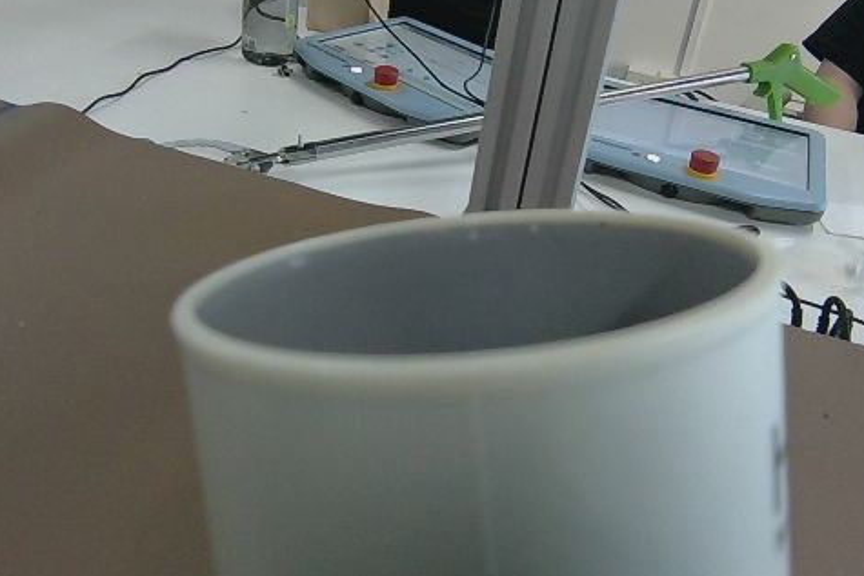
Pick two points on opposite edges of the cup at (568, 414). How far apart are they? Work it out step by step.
Actual size ≈ 8.9 cm
Edge pixels: (191, 414), (784, 414)
Size in the image = 784 - 191 = 593 px
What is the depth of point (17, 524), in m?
0.326
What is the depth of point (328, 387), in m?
0.111
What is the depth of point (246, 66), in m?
1.057
